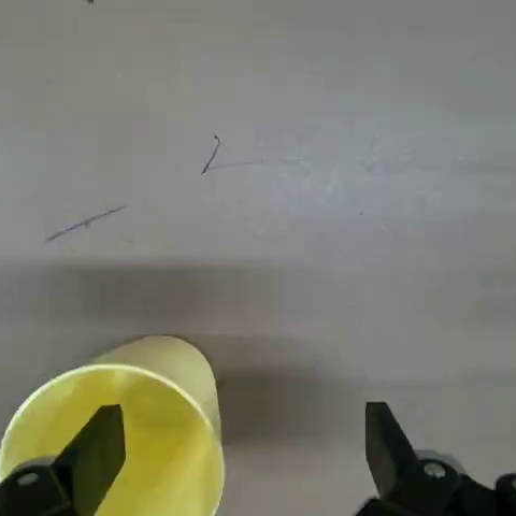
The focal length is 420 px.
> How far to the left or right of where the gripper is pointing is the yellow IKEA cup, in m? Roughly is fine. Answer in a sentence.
Measured sideways from the fingers, the position of the yellow IKEA cup is 0.04 m left.
